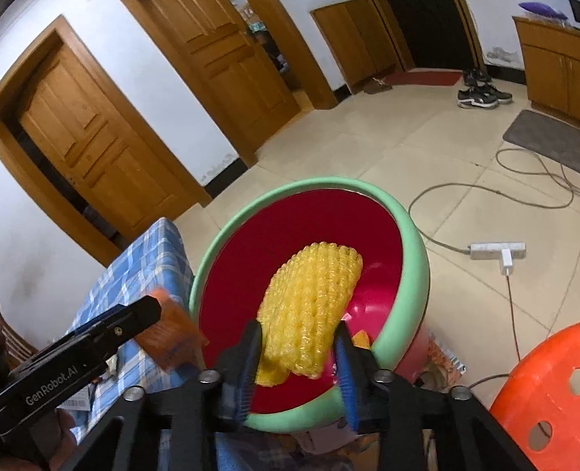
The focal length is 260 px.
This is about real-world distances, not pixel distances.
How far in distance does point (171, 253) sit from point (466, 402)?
1.216 ft

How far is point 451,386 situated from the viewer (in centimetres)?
26.1

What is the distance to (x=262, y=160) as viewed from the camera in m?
1.897

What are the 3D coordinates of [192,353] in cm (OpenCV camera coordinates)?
(-7.8, 9.0, 17.8)

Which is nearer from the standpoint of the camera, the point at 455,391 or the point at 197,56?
the point at 455,391

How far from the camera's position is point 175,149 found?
62.66 inches

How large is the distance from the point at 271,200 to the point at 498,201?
856 mm

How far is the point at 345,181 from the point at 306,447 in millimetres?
373

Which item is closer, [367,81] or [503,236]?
[503,236]

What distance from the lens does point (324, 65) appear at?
1829 millimetres

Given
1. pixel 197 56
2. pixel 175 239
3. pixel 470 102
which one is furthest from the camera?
pixel 197 56

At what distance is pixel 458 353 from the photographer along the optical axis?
19.09 inches

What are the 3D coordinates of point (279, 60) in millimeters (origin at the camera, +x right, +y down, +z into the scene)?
(-147, -2131, 2602)

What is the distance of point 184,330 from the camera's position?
0.553ft

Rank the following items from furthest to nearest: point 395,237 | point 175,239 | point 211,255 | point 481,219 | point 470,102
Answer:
point 470,102 → point 481,219 → point 175,239 → point 211,255 → point 395,237

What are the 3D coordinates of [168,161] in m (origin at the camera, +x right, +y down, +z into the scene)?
(-0.852, -0.534, 1.631)

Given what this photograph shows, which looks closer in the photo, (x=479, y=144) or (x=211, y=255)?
(x=211, y=255)

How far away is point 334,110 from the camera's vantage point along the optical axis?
6.378ft

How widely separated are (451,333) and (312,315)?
613 mm

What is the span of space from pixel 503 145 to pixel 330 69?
156.7 cm

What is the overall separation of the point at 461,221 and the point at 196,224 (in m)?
1.599

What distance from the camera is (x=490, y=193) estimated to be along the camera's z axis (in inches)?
28.72

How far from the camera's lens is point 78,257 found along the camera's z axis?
1.455 metres
